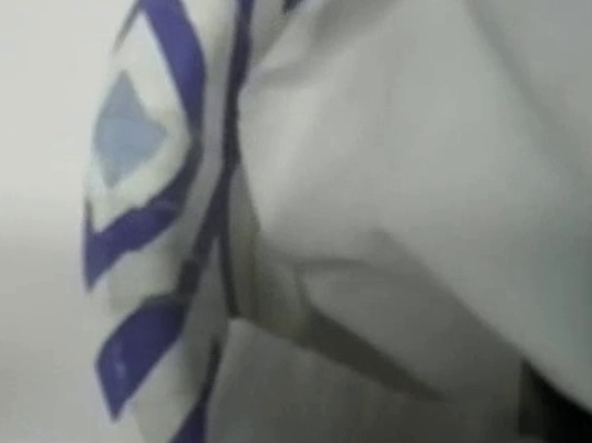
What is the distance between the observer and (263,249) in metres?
0.164

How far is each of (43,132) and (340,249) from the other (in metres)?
0.052

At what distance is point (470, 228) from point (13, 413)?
74 mm

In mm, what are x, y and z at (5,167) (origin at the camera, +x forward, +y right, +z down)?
(176, -44, -8)

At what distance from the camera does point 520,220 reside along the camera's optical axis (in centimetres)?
15.0

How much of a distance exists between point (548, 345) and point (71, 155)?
8.0 centimetres

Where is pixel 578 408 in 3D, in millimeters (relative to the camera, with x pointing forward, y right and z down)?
(141, 37, 24)

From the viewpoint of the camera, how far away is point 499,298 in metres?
0.149

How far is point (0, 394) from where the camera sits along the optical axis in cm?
17.0

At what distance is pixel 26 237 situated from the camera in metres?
0.175

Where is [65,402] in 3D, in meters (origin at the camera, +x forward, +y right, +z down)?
(0.172, -0.035, 0.028)

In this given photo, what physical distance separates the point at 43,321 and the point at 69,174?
2.3 centimetres

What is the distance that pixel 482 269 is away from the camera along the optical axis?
0.150 meters

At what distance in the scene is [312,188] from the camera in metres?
0.161

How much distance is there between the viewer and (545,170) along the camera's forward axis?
151 millimetres

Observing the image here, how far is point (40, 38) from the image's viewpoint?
181 mm
